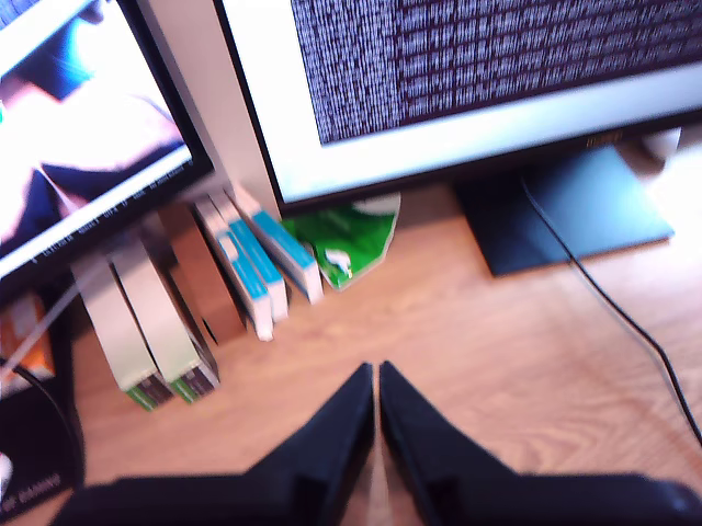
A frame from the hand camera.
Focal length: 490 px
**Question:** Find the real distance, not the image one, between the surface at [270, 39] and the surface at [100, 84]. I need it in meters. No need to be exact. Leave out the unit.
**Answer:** 0.13

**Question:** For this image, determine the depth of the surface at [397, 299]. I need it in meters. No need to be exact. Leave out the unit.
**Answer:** 0.49

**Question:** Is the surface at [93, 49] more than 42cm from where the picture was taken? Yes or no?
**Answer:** no

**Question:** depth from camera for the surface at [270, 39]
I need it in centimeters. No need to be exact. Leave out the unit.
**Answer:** 31

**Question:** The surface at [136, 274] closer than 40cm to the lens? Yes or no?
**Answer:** no

